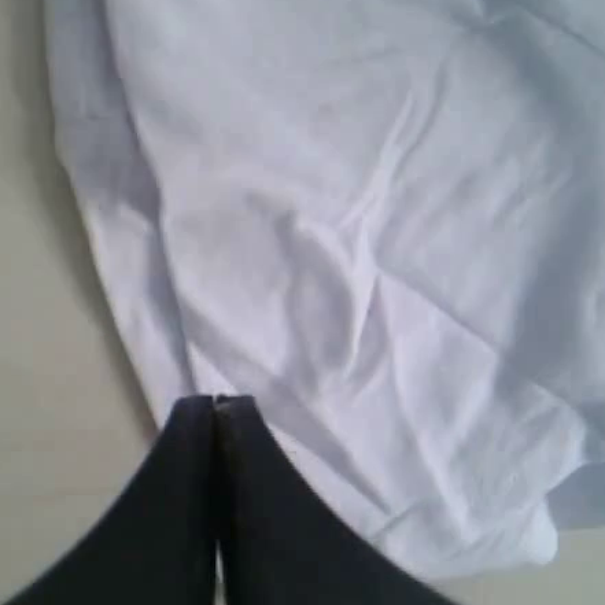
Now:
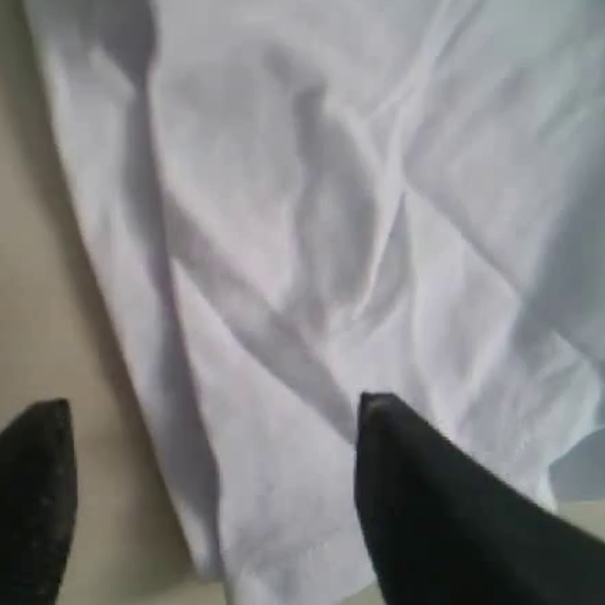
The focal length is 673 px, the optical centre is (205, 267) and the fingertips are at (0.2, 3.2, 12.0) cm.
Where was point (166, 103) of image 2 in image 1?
[174, 236]
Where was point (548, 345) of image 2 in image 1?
[527, 393]
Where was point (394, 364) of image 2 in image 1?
[384, 416]
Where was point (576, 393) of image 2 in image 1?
[561, 432]
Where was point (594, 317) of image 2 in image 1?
[568, 368]
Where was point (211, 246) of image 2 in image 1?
[218, 332]
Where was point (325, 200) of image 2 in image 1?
[309, 291]
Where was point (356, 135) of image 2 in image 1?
[326, 243]
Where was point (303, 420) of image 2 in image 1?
[306, 464]
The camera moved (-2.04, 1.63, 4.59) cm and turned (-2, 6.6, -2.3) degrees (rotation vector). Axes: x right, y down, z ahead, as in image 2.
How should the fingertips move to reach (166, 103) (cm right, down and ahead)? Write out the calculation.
Match in image 1: (174, 236)
Lens distortion: small
Corrected for the turn = (174, 236) rotated by (2, -6.6, 2.3) degrees = (97, 209)
Shift in y = 209 - 103 = 106 px
Pixels from centre = 209 - 267 = -58 px
Depth = (focal length * move down - pixels from centre * move ahead) / shift = (673 * 1.63 - (-58) * 4.59) / 106 = (1096.99 - (-266.22)) / 106 = 1363.21 / 106 = 12.9 cm
Right of the camera = (x - centre x) * depth / focal length = (166 - 205) * 12.9 / 673 = -0.7 cm
Down from the camera = (y - centre y) * depth / focal length = (103 - 267) * 12.9 / 673 = -3.1 cm
Offset = (right, down, depth) - fingertips = (-0.7, -3.1, 12.9) - (0.2, 3.2, 12.0) = (-0.9, -6.3, 0.9) cm
Between the fingers? no
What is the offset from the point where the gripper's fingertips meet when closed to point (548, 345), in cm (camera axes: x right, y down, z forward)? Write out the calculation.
Match in image 1: (527, 393)
Lens distortion: small
Corrected for the turn = (527, 393) rotated by (2, -6.6, 2.3) degrees = (430, 374)
Shift in x = 430 - 548 = -118 px
Pixels from centre = 430 - 205 = 225 px
Depth = (focal length * move right - pixels from centre * move ahead) / shift = (673 * (-2.04) - 225 * 4.59) / (-118) = (-1372.92 - 1032.75) / (-118) = -2405.67 / (-118) = 20.4 cm
Right of the camera: about 10.3 cm
Down from the camera: about 2.3 cm
Offset = (right, down, depth) - fingertips = (10.3, 2.3, 20.4) - (0.2, 3.2, 12.0) = (10.1, -0.9, 8.4) cm
Between the fingers? no
